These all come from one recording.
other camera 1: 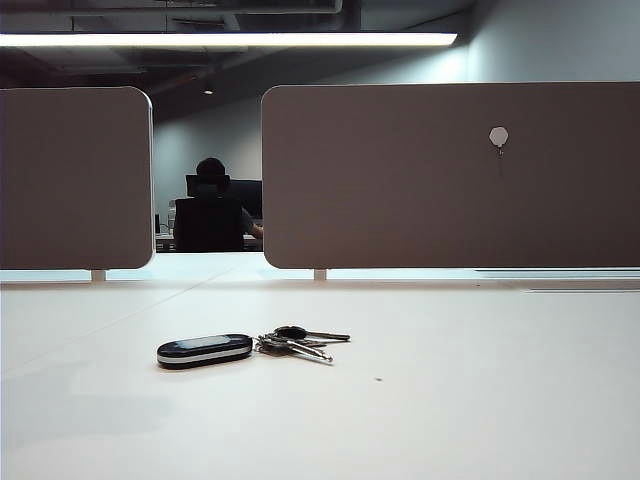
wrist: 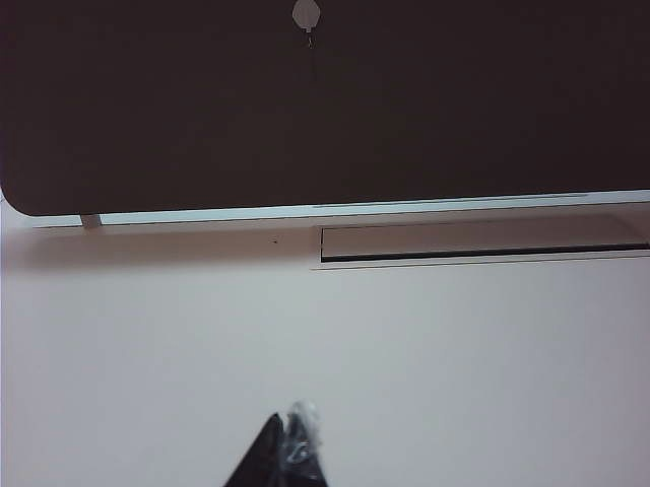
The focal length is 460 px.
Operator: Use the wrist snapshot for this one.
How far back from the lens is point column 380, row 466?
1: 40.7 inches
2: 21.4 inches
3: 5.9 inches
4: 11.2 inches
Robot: 4
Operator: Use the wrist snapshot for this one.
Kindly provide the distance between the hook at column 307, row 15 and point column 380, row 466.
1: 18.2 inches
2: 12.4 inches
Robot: 1
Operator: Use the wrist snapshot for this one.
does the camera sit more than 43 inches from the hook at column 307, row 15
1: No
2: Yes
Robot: 1
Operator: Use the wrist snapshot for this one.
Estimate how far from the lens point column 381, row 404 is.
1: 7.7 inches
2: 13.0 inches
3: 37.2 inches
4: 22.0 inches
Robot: 2
